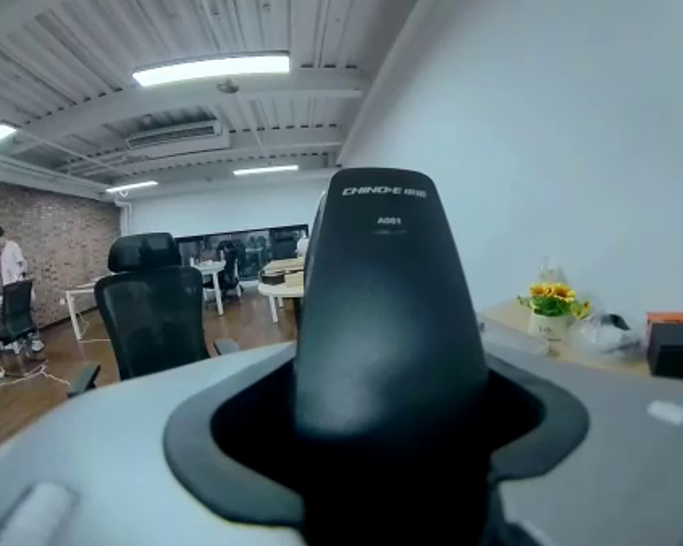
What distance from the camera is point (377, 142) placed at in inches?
99.22

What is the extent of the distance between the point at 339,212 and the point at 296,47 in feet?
9.17

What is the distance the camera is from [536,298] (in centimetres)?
60.9

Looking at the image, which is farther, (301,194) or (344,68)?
(301,194)

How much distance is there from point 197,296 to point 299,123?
11.621 ft

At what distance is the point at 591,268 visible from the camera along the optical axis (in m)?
0.59

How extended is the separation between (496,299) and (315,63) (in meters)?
2.85

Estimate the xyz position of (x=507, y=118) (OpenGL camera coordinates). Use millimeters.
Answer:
(737, 677, -794)

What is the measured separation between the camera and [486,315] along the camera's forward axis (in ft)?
2.80

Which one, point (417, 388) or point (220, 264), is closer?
point (417, 388)

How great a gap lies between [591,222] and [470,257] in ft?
2.49

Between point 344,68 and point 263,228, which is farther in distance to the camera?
point 263,228

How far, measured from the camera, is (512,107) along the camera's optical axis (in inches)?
29.37

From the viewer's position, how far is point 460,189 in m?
1.27

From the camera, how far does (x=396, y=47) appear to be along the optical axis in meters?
1.42

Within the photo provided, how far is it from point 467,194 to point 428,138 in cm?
59.3

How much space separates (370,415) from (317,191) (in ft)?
16.60

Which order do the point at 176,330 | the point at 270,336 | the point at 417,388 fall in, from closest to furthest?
the point at 417,388, the point at 176,330, the point at 270,336

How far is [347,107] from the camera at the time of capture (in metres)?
3.13

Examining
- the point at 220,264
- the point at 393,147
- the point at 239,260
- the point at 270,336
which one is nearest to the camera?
the point at 393,147

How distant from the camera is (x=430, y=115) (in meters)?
1.39

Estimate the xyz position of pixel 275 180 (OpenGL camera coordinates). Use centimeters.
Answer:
(-133.9, 178.5, -454.5)

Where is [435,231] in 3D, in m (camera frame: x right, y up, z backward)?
(0.038, 0.016, -0.093)
